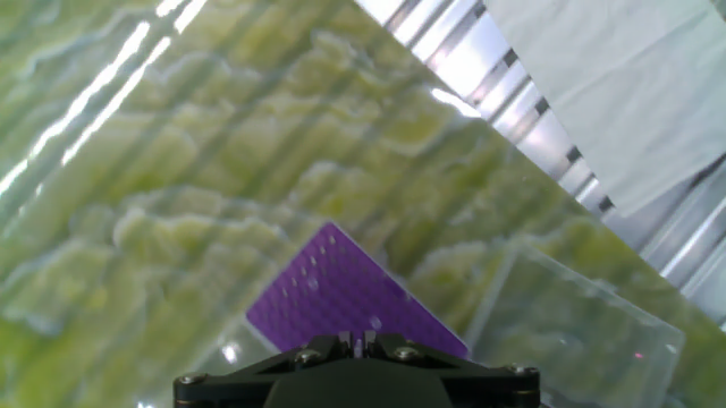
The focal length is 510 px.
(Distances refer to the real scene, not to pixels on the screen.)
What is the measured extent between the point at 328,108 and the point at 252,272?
13.0 cm

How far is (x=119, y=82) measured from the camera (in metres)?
0.368

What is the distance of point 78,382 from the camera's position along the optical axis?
1.195 feet

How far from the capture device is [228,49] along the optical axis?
368 millimetres

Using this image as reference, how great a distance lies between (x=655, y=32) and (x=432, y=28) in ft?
0.519

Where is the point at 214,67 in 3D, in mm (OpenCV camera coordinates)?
(-109, -95, 368)

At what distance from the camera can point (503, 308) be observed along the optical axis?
36.4cm

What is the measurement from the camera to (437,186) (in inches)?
14.42

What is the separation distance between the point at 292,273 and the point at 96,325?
0.516ft

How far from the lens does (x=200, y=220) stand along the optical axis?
0.366m

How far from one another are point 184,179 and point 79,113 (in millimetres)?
88

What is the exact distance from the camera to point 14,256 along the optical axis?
366mm

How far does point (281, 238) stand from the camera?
0.366 metres

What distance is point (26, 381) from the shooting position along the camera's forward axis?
0.365 meters

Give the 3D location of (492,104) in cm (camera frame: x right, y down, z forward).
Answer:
(9.1, -6.8, 36.9)

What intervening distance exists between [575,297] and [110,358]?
1.089ft

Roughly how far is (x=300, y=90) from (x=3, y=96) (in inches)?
8.38

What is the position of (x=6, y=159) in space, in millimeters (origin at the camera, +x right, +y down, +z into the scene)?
(-258, -29, 368)
